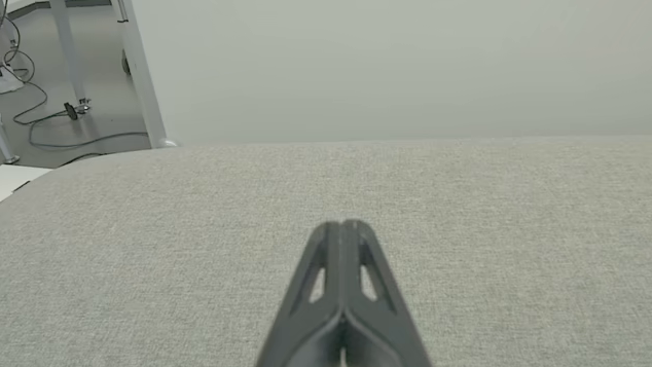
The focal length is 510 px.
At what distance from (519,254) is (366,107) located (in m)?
0.431

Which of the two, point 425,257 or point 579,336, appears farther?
point 425,257

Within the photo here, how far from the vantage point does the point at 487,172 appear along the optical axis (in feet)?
1.312

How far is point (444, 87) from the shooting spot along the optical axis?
2.216ft

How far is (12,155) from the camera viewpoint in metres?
1.339

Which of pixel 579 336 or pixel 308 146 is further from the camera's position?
pixel 308 146

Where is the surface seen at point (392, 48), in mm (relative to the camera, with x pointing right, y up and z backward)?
(87, 175, -655)

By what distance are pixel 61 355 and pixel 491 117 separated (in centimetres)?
59.1

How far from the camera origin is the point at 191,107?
0.740 metres

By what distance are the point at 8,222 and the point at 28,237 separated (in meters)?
0.050

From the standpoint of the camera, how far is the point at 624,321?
25.6cm

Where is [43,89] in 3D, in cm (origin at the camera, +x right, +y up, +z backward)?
(-103.2, 34.5, -182.6)

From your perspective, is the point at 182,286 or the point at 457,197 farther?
the point at 457,197

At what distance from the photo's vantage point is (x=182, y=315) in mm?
287

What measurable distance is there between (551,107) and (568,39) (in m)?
0.091

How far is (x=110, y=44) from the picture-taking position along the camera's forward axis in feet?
7.216

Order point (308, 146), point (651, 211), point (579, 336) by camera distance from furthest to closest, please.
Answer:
1. point (308, 146)
2. point (651, 211)
3. point (579, 336)

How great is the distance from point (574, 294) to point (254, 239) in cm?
19.9

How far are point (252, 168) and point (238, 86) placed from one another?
0.994 ft

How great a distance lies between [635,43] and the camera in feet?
2.014

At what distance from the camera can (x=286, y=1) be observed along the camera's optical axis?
25.20 inches

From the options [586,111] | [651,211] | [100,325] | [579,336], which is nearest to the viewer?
[579,336]

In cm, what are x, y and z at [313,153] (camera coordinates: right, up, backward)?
(-1.1, 2.8, -45.8)
